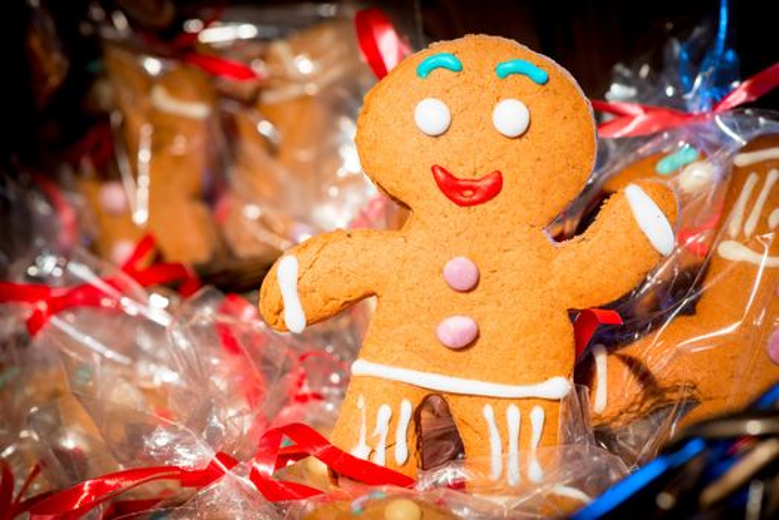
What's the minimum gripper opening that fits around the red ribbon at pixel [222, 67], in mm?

~9 millimetres

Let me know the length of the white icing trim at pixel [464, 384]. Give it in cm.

~6.7 centimetres

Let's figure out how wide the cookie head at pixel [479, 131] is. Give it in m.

~0.072 metres

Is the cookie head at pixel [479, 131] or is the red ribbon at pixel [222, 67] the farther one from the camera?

The red ribbon

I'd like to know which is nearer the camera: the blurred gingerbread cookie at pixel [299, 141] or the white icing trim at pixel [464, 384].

The white icing trim

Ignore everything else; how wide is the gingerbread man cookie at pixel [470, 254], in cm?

~13.8 centimetres

